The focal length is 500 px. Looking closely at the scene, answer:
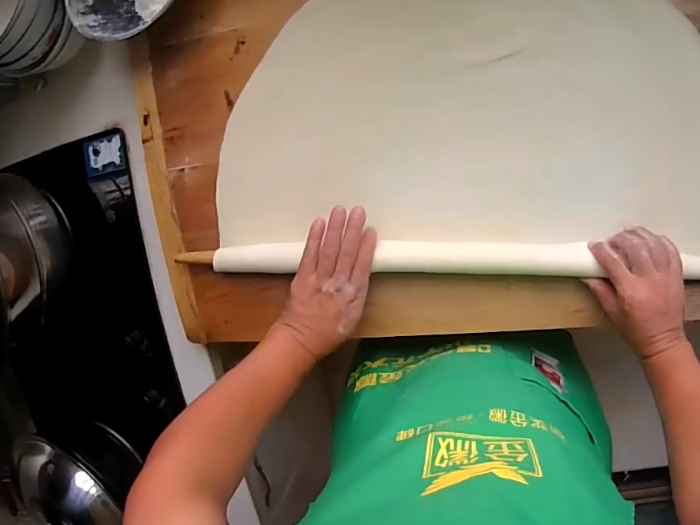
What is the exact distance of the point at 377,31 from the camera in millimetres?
515

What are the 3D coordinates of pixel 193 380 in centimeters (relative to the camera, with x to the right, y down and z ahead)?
(-25.5, 18.7, 75.6)

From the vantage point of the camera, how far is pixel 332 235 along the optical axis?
53.3 centimetres

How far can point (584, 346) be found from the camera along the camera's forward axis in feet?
5.144

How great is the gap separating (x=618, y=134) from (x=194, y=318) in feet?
1.962

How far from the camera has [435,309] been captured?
0.581m

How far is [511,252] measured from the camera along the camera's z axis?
53.9 centimetres

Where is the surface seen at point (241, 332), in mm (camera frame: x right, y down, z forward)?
(-150, 94, 665)

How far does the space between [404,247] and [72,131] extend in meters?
0.568

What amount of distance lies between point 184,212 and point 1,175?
0.443m

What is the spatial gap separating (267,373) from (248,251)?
6.19 inches

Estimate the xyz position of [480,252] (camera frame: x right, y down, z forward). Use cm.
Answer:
(14.7, -1.2, 54.6)

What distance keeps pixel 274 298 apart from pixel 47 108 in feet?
1.683

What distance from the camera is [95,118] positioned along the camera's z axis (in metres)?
0.677

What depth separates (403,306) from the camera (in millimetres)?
585

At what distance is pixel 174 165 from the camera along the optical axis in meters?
0.612

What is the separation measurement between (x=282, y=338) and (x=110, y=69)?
0.489 meters

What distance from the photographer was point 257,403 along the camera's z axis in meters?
0.471
